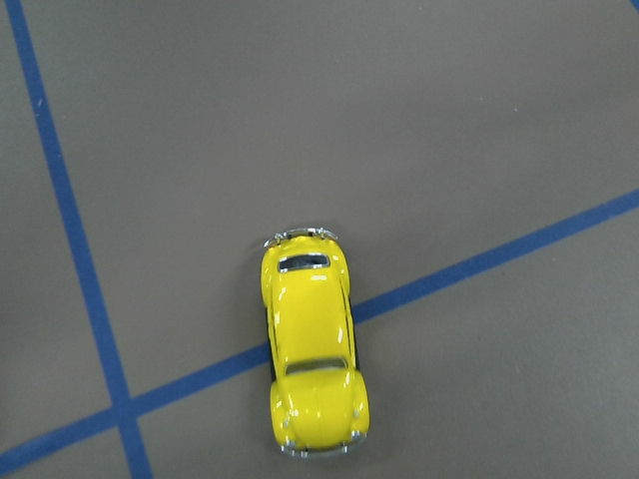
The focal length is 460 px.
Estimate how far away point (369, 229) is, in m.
0.269
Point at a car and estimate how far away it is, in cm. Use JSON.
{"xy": [320, 418], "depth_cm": 21.0}
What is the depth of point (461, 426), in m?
0.238
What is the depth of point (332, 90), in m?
0.296
